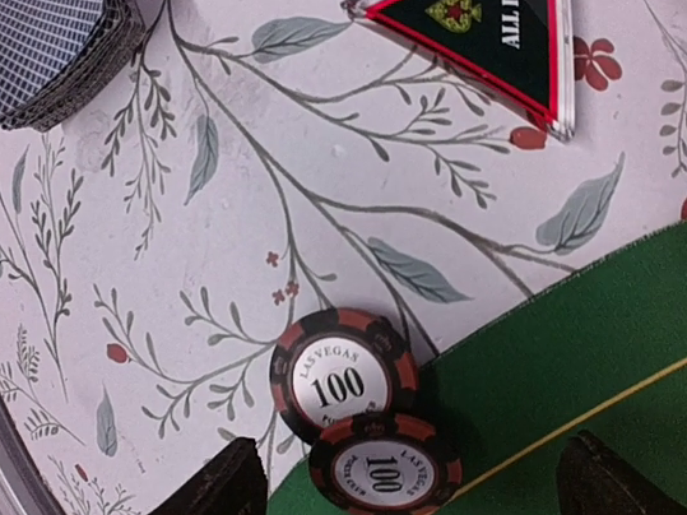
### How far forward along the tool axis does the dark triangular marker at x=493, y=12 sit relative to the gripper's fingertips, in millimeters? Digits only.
55

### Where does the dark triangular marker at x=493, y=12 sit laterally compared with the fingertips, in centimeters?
right 2

